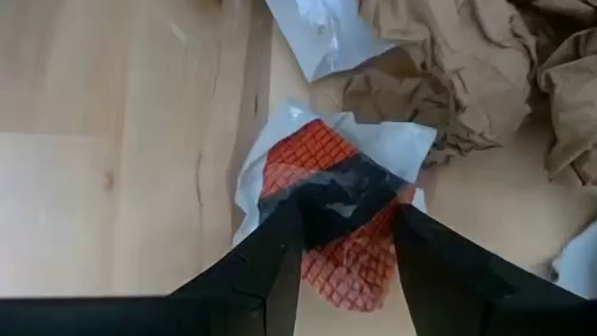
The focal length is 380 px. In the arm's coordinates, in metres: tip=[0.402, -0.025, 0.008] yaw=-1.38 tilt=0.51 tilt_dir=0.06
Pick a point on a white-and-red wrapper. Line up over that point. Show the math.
White-and-red wrapper: at (343, 273)
Going straight down, the gripper lands at: (353, 225)
Offset right in the image: about -0.003 m
Offset up in the image: about -0.013 m
Image right, in the arm's axes = (cos(yaw), sin(yaw)) = (cos(-1.38), sin(-1.38)) = (0.190, -0.982)
Image up, in the arm's axes = (-sin(yaw), cos(yaw)) = (0.982, 0.190)
Move = offset right * image right + offset up * image up = -0.003 * (0.190, -0.982) + (-0.013) * (0.982, 0.190) = (-0.013, 0.000) m
New position = tip + move = (0.402, -0.025) + (-0.013, 0.000) = (0.389, -0.025) m
Length of the move = sqrt((-0.013)^2 + 0.000^2) = 0.013 m
Lined up before the move (within 0.02 m)? 0.013 < 0.02, so yes
